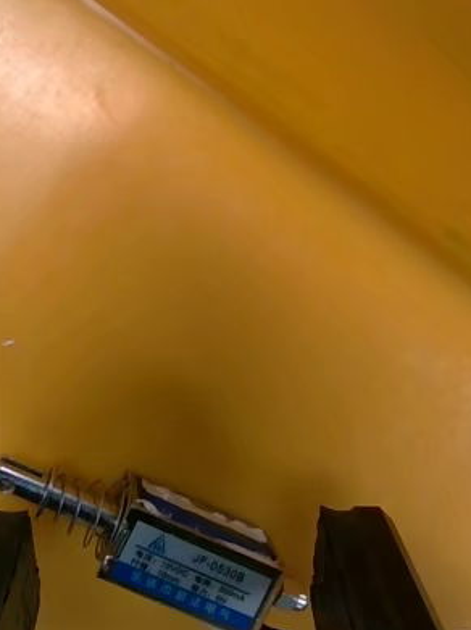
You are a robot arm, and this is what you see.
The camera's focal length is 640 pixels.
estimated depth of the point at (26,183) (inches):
4.4
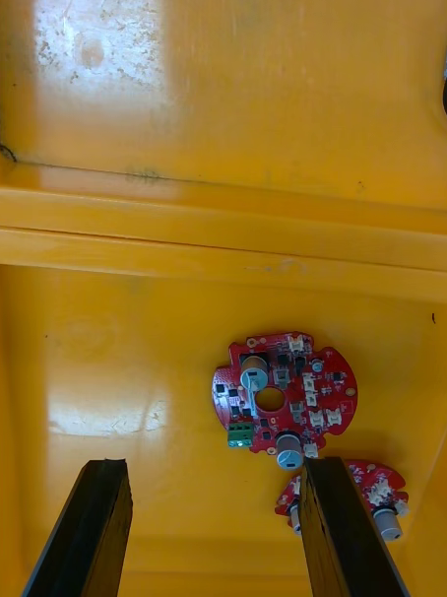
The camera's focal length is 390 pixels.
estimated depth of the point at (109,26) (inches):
7.1
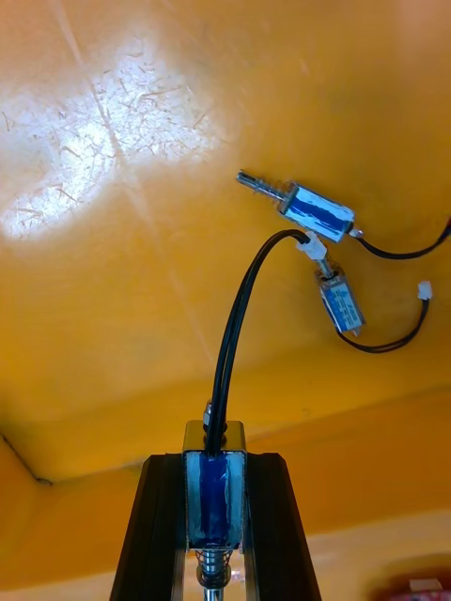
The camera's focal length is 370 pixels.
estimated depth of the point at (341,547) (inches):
6.8
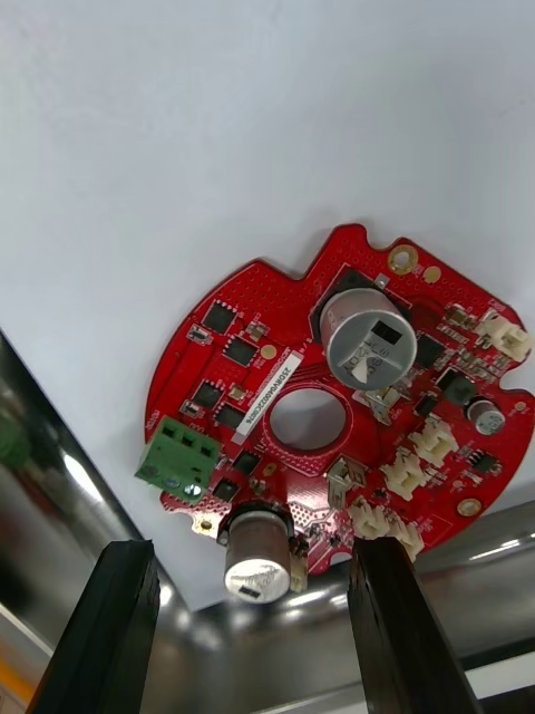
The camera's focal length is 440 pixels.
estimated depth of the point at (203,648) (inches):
5.4
